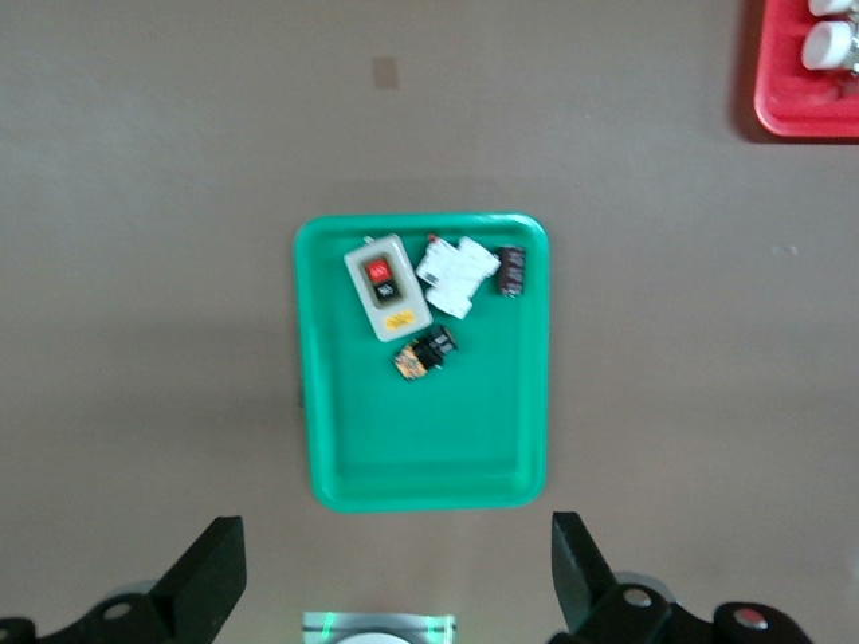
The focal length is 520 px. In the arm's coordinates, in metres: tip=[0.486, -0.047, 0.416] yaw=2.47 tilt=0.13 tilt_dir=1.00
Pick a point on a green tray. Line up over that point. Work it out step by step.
Green tray: at (451, 439)
Going straight down, the gripper lands at: (418, 309)
Error right in the image ≈ 0.033 m
Error up in the image ≈ -0.163 m
Image right, in the arm's axes = (cos(yaw), sin(yaw)) = (cos(2.47), sin(2.47)) = (-0.783, 0.622)
Image up, in the arm's axes = (-sin(yaw), cos(yaw)) = (-0.622, -0.783)
Move = error right * image right + error up * image up = 0.033 * (-0.783, 0.622) + (-0.163) * (-0.622, -0.783) = (0.076, 0.148) m
New position = tip + move = (0.486, -0.047) + (0.076, 0.148) = (0.562, 0.101) m
Length of the move = sqrt(0.076^2 + 0.148^2) = 0.166 m
Lined up before the move (within 0.02 m)? 0.166 >= 0.02, so no
